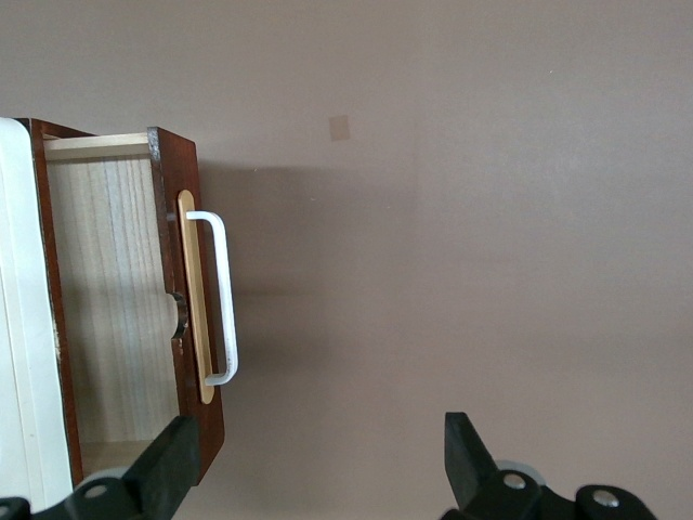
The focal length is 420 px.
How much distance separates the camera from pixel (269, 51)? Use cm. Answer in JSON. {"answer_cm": 50.7}
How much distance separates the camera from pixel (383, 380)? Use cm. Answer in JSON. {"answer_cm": 56.1}
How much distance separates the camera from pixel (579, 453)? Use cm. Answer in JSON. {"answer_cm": 55.9}
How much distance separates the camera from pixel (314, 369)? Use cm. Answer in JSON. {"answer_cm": 56.5}
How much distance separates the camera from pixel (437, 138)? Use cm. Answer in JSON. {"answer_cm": 51.0}
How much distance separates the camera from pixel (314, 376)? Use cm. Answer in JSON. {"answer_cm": 56.6}
